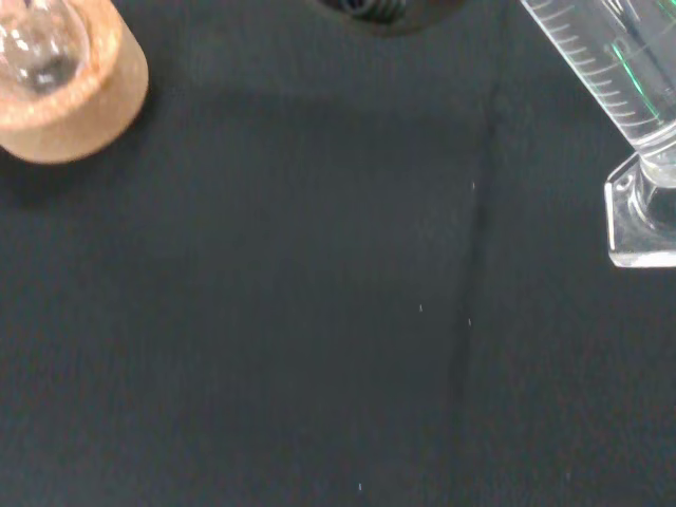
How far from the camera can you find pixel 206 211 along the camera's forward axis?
27.9 cm

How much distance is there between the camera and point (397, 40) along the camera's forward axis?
300 mm

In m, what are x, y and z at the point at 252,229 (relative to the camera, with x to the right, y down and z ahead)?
(-0.037, -0.011, 0.273)

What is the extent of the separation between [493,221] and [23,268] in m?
0.199

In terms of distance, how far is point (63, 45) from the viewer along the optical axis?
270 mm

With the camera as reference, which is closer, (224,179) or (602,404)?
(602,404)

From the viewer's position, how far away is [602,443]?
22.8 cm

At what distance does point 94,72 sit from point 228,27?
0.073 metres

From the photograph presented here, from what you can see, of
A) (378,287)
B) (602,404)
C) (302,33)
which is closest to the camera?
(602,404)

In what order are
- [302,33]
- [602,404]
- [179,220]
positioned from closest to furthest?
[602,404]
[179,220]
[302,33]

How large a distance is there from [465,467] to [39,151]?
0.718ft

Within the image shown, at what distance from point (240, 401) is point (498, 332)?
0.102 m

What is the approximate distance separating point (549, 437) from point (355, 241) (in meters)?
0.104

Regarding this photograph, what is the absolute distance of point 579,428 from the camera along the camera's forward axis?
23.1 centimetres

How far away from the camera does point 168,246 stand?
27.5 cm

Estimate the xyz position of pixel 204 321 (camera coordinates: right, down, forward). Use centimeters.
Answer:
(-5.5, 2.7, 26.1)

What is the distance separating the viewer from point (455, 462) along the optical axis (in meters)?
0.231

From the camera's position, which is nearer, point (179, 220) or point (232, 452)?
point (232, 452)

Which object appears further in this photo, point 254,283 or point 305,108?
point 305,108

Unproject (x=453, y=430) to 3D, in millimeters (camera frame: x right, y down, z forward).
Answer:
(41, 64, 235)

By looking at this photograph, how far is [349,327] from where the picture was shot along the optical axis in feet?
0.831

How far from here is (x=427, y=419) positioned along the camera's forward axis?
0.778 ft

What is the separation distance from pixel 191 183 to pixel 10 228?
0.270 feet
